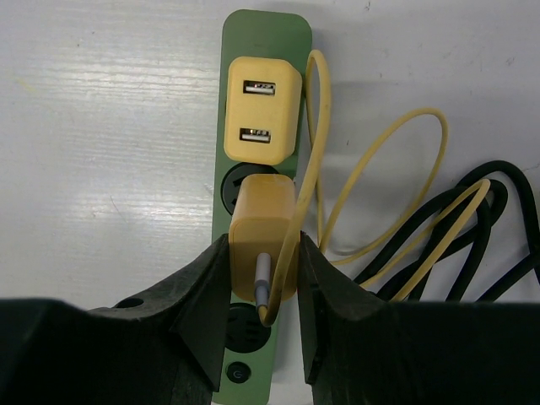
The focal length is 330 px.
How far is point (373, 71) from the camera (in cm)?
19.0
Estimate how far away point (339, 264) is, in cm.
22.3
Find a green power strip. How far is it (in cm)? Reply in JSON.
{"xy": [263, 34], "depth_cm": 16.2}
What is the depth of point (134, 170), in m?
0.217
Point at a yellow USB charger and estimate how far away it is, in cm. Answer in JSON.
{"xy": [260, 121], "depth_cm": 12.8}
